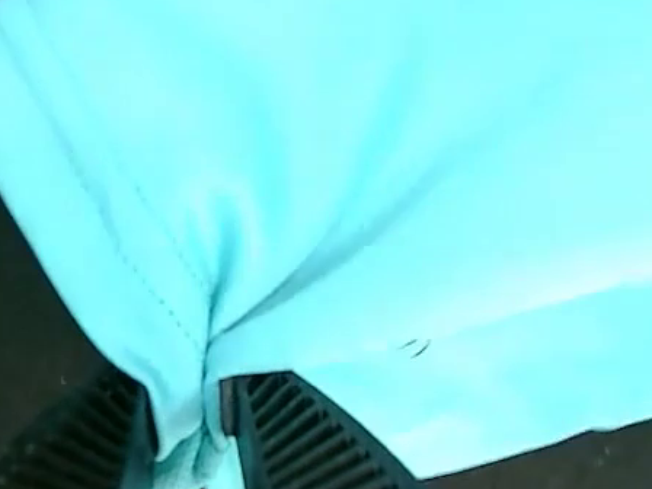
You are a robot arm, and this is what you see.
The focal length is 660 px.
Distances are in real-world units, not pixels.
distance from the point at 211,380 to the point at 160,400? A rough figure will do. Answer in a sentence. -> The distance is about 1 centimetre.
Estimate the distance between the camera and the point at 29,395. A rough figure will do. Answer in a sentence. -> The depth is 19 centimetres.
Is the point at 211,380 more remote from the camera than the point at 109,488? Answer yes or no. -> yes
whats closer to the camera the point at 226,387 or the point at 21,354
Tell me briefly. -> Going with the point at 226,387.
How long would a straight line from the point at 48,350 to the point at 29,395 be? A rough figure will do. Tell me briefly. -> Estimated: 2 centimetres.
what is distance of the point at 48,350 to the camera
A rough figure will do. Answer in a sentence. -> The depth is 18 centimetres.
